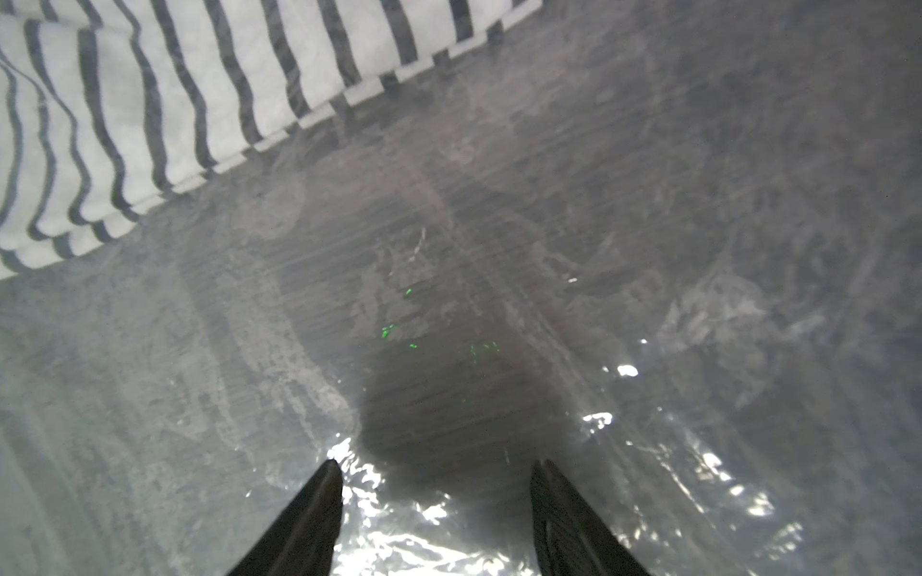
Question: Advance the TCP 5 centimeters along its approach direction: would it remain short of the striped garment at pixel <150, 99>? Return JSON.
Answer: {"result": true}

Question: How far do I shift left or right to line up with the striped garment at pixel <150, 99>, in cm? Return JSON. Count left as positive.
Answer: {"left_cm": 11.1}

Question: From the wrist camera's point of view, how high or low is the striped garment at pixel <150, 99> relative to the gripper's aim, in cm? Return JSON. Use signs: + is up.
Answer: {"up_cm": 9.4}

